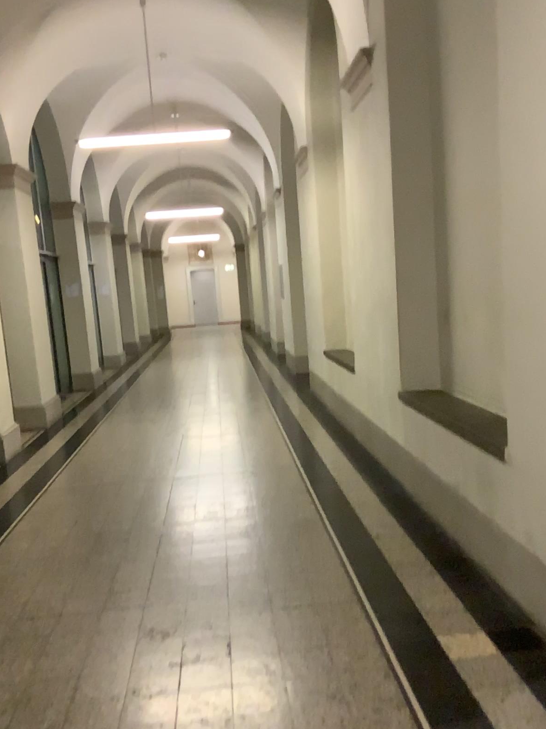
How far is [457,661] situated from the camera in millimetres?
2776

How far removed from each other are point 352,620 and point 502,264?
165 centimetres

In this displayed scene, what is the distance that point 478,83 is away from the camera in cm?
392

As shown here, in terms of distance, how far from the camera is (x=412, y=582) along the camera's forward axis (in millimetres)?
3568

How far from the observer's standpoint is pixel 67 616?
3.44 metres

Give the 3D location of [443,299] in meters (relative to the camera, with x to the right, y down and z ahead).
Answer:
(1.12, -0.42, 4.87)

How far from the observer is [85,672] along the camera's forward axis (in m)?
2.91

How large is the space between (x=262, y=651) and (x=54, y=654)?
89cm

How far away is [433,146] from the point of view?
4.72 metres

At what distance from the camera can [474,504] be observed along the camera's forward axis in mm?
3754

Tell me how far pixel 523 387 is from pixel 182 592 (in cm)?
191

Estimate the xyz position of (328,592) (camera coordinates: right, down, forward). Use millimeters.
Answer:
(268, 1094, 3517)

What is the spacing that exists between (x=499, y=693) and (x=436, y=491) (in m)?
1.86

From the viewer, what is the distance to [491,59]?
135 inches

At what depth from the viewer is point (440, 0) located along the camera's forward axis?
14.5 feet

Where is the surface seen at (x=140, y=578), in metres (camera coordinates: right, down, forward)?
(-0.69, 1.12, 3.85)

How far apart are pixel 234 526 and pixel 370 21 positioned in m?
3.42
